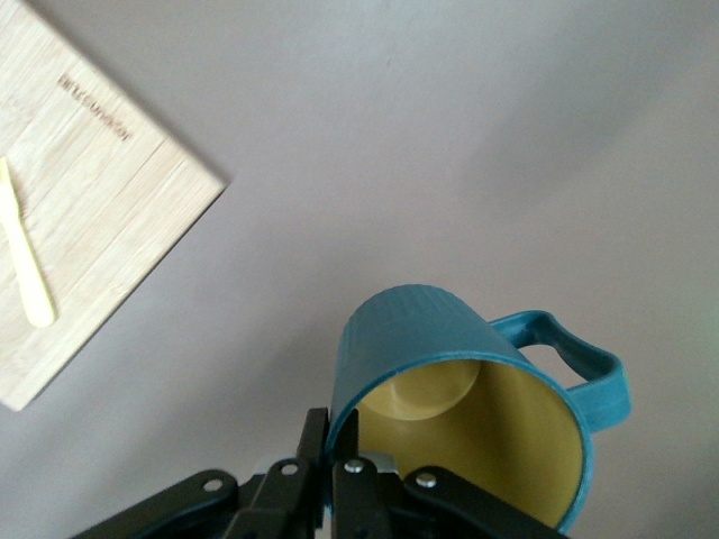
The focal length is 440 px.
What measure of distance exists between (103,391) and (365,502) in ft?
1.530

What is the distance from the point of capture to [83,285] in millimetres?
411

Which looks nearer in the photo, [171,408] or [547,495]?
[547,495]

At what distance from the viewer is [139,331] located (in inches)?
17.56

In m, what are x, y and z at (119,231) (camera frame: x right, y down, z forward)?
(-0.224, -0.036, 0.398)

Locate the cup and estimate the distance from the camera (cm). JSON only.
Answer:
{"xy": [461, 393], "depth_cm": 22.2}

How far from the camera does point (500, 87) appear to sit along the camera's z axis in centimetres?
39.6

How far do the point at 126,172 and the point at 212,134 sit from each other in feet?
0.272

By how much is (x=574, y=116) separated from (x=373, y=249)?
0.229 metres

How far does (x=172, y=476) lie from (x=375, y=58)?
500 mm

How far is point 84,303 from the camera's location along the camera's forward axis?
417 millimetres

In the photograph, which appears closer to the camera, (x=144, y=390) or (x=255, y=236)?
(x=255, y=236)

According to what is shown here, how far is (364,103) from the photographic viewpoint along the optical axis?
0.394 meters

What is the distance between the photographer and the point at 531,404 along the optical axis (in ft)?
0.573

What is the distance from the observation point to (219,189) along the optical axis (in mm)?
396

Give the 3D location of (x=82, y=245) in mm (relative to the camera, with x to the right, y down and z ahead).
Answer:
(-259, -24, 399)

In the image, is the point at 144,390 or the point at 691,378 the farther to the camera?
the point at 691,378

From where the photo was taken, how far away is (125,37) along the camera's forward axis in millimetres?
366
